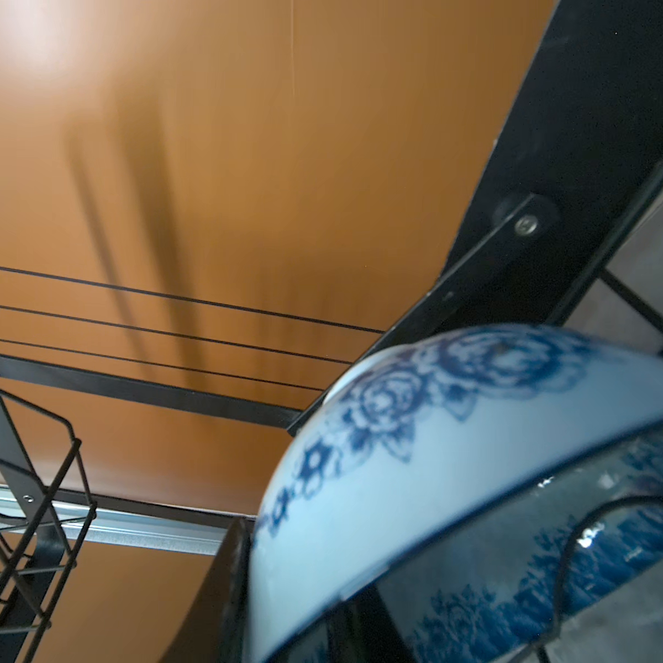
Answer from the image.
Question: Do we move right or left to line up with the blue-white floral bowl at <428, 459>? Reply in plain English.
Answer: My answer: right.

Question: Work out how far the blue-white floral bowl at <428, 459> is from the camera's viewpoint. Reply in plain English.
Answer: 6 cm from the camera.

